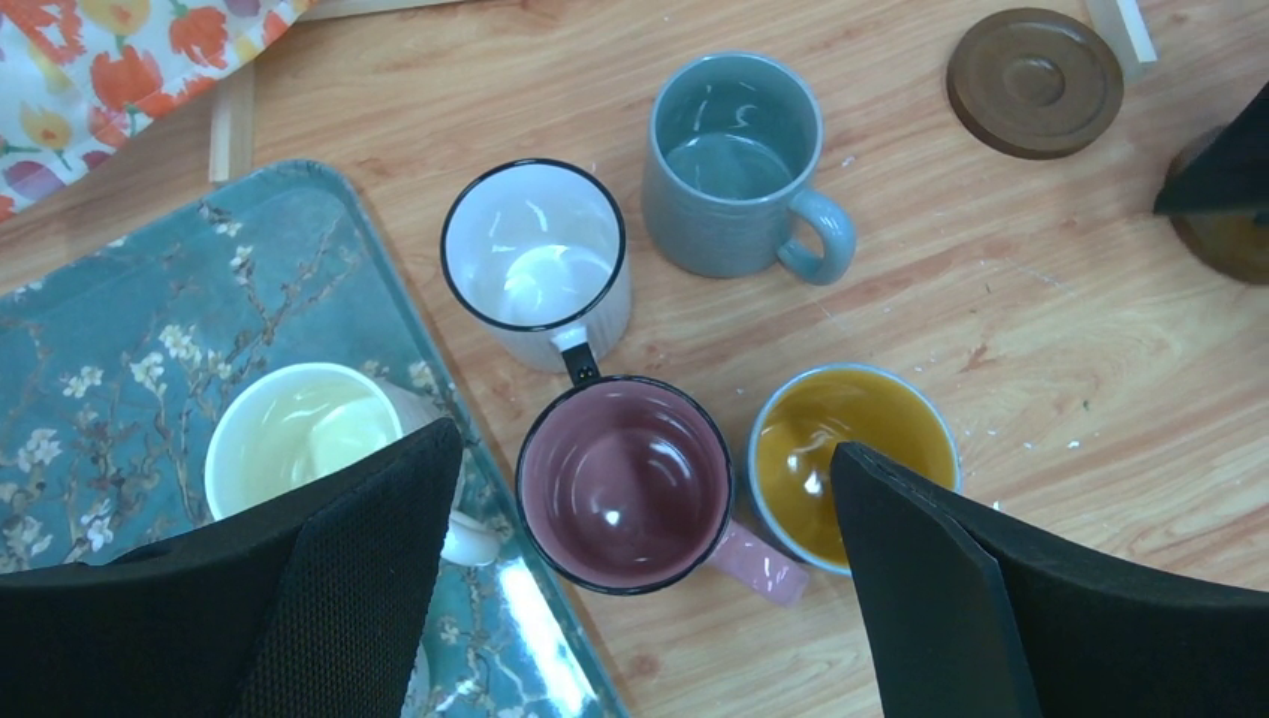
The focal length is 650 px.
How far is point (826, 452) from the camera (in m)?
0.368
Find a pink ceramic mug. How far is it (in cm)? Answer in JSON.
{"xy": [623, 470], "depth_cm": 36.0}
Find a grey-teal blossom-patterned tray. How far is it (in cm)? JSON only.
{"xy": [249, 287], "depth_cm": 40.1}
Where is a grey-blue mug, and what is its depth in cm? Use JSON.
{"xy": [738, 120], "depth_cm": 39.4}
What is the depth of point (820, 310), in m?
0.394
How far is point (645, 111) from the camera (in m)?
0.432
